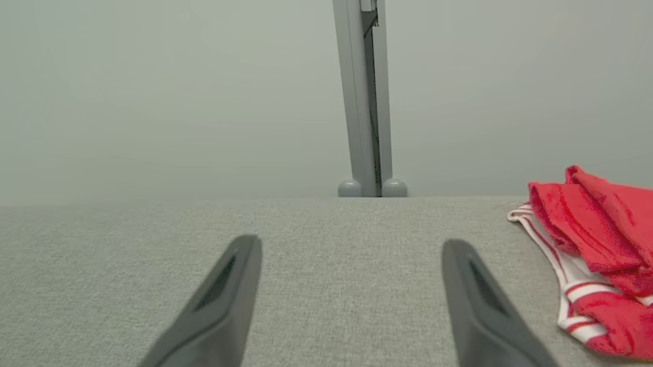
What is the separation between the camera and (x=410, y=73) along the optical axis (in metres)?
0.633

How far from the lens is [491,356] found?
73mm

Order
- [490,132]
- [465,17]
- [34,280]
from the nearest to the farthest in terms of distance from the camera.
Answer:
[34,280] < [465,17] < [490,132]

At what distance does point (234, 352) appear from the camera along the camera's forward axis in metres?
0.083

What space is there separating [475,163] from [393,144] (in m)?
0.126

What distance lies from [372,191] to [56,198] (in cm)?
59.7

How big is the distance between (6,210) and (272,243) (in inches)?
13.72

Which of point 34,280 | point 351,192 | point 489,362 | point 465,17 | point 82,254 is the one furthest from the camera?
point 351,192

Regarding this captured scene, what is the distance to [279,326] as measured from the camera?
0.268 meters

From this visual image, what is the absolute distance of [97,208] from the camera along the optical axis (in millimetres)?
477

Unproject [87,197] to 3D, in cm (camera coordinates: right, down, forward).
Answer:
(-43.6, 2.7, 85.8)

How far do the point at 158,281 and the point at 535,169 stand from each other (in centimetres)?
53.8

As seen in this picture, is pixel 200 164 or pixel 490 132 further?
pixel 200 164

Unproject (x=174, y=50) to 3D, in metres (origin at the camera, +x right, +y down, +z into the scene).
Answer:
(-0.220, -0.192, 0.693)

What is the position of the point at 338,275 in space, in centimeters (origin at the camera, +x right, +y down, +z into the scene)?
(0.8, 6.3, 30.8)

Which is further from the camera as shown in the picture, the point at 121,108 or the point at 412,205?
the point at 121,108

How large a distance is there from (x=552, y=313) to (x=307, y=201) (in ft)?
0.804

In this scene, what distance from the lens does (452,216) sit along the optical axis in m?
0.375

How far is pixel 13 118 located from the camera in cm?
81.6

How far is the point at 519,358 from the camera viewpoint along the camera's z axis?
0.070 metres

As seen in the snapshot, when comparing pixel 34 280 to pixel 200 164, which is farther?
pixel 200 164

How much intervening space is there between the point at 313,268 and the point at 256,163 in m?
0.452

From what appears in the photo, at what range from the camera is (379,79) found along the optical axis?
64.8 centimetres
